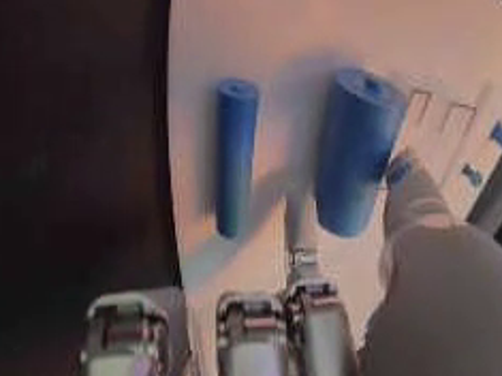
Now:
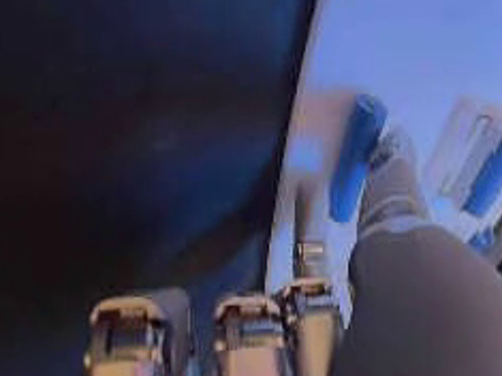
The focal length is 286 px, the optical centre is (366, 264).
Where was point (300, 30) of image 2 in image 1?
[159, 10]
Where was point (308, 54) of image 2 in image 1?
[174, 35]
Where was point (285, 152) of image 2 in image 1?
[168, 153]
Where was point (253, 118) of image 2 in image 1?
[122, 119]
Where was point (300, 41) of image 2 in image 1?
[161, 22]
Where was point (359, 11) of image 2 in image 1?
out of view
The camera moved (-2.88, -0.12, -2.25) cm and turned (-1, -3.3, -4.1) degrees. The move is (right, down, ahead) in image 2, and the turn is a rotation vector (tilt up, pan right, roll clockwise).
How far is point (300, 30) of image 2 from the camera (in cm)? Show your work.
In image 1: (159, 10)
Lens distortion: too large to triangulate
Estimated depth ≈ 8.0 cm
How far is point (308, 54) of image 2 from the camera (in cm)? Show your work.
In image 1: (174, 35)
Lens distortion: too large to triangulate
Estimated depth ≈ 8.7 cm
